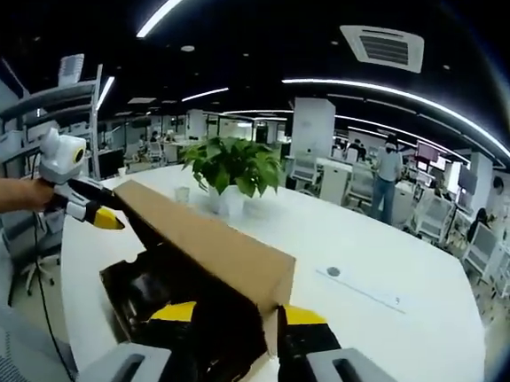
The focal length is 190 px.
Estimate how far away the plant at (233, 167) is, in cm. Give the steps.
True size ~ 16.4 cm
Opposite edges: (232, 185), (235, 137)
Size in pixels = sqrt((235 - 232)**2 + (185 - 137)**2) = 48 px
Distance from the camera = focal length * true size / size in pixels = 190 * 16.4 / 48 = 64.9 cm
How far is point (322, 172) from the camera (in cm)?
299.7
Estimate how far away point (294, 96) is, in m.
4.729
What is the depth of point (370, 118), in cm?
426.5
